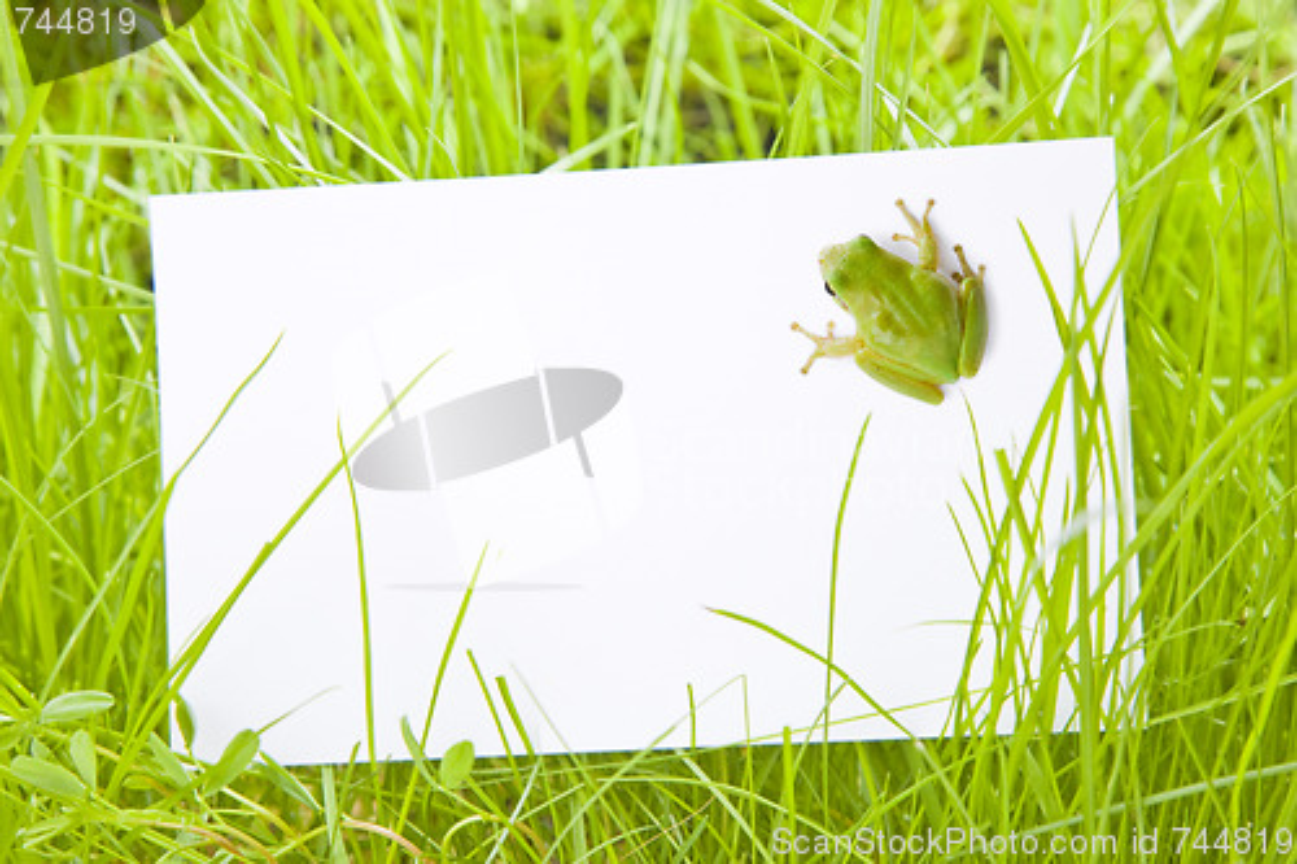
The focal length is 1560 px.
So how long's the white card in mm?
Roughly 95 mm
